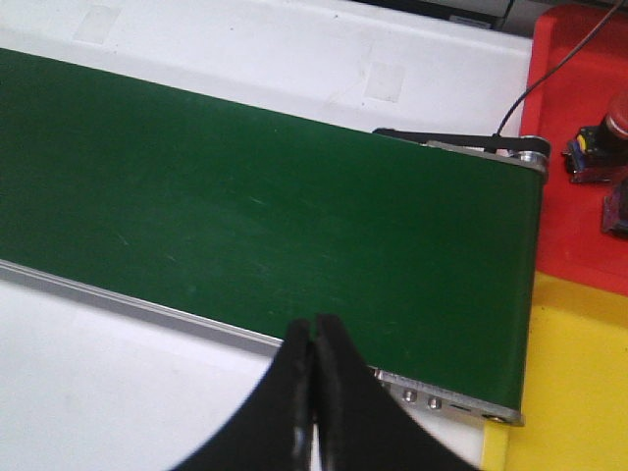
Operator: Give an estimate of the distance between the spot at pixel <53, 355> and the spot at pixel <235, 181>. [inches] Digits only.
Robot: 6.8
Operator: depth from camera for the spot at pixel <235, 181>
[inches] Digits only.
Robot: 12.1
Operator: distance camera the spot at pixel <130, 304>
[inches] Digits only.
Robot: 11.0
